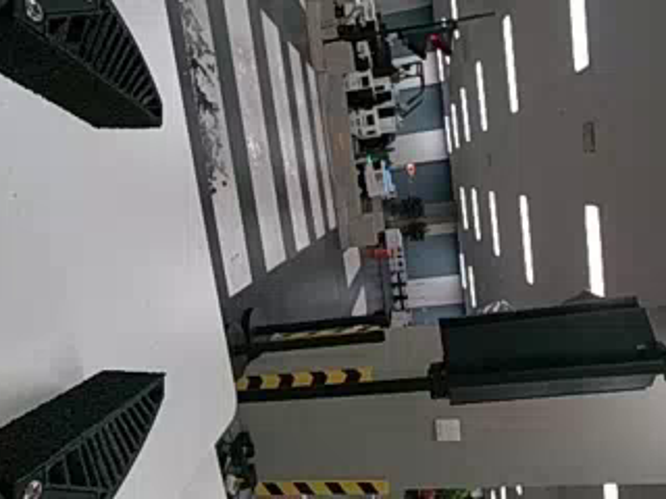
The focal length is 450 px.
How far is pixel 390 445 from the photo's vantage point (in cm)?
248.3

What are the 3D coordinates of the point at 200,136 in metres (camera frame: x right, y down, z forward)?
(-0.749, -0.644, 2.550)

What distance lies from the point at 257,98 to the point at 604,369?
10.070 feet

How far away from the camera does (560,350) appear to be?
5.271 ft

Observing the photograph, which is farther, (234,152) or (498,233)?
(498,233)

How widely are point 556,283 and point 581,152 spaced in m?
1.76

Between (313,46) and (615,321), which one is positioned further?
(313,46)

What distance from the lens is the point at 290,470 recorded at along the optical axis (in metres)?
2.58

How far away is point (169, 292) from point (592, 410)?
2.39 m

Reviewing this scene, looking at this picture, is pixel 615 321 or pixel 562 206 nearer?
pixel 615 321

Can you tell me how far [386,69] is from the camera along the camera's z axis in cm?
980.1

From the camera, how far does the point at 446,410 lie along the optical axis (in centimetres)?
242.8

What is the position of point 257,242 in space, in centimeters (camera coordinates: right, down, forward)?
(-54.9, -5.4, 326.4)

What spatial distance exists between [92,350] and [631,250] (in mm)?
3778

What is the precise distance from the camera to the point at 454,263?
14398 mm

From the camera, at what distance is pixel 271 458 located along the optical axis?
260.1 centimetres

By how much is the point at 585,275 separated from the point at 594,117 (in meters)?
1.49

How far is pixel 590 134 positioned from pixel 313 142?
306.2 cm

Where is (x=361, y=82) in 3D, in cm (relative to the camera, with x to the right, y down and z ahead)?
(55.9, -336.3, 903.1)

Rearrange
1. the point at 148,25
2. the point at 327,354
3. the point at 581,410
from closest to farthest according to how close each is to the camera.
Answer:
the point at 148,25, the point at 581,410, the point at 327,354

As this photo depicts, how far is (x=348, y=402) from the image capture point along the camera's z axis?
2.52 m

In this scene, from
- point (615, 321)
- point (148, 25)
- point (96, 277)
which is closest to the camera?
point (96, 277)

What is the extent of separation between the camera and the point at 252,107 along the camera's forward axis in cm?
348.6
